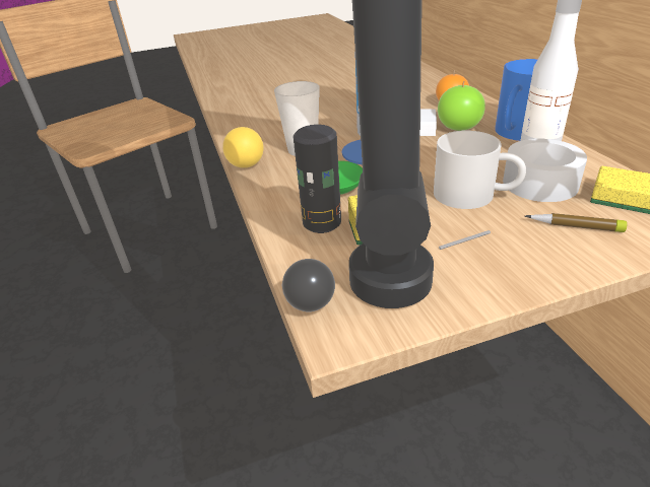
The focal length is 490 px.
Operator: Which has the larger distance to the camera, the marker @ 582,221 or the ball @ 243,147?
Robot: ball
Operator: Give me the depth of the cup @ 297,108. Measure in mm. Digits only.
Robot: 782
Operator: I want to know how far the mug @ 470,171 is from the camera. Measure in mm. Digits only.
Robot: 640
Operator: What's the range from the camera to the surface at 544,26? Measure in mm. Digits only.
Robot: 1184
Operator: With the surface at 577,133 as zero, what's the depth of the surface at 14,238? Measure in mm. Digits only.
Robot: 870
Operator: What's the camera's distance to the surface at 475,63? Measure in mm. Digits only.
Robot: 1480
